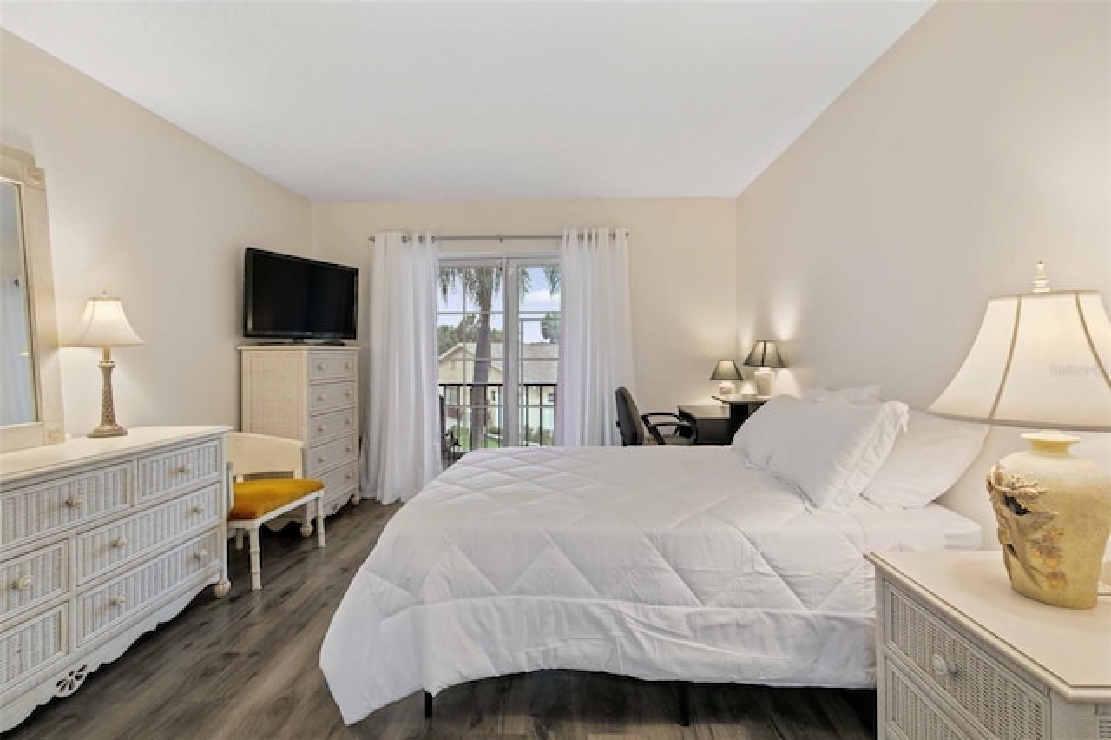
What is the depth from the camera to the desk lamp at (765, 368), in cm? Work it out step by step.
Edges: (752, 346), (773, 392)
True size across the view ≈ 34.0 cm
Size in the image = √((773 − 752)² + (392 − 346)²) = 51 px
Focal length ≈ 490 px
Distance from the camera = focal length × true size / size in the image = 490 × 34.0 / 51 = 326.7 cm
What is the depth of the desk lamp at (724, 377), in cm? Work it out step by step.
Edges: (726, 359), (726, 395)
True size across the view ≈ 29.0 cm
Size in the image = 395 − 359 = 36 px
Distance from the camera = focal length × true size / size in the image = 490 × 29.0 / 36 = 394.7 cm
